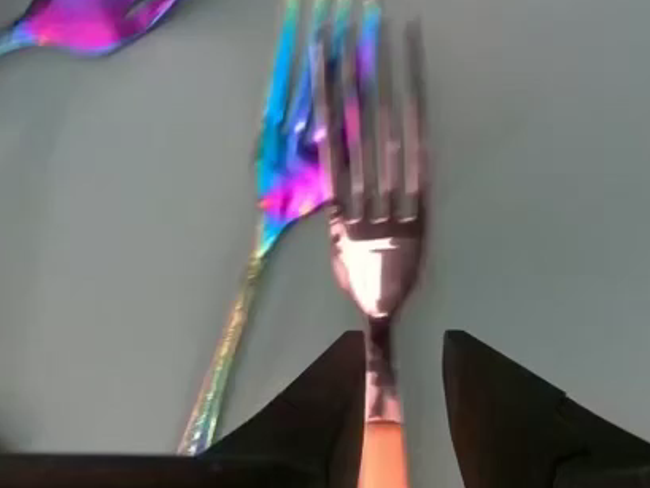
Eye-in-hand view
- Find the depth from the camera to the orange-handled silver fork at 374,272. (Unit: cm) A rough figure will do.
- The camera is separated from the orange-handled silver fork at 374,272 by 13 cm.
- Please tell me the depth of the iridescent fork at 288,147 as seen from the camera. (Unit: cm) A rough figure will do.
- In camera coordinates, the iridescent fork at 288,147 has a depth of 13 cm.
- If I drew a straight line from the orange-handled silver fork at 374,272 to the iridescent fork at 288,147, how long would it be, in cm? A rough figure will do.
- The 3D distance between the orange-handled silver fork at 374,272 and the iridescent fork at 288,147 comes to 4 cm.
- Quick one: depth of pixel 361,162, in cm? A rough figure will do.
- The distance between the lens and pixel 361,162 is 13 cm.
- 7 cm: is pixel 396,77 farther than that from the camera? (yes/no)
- yes
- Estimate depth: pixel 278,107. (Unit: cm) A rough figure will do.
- Pixel 278,107 has a depth from the camera of 13 cm.
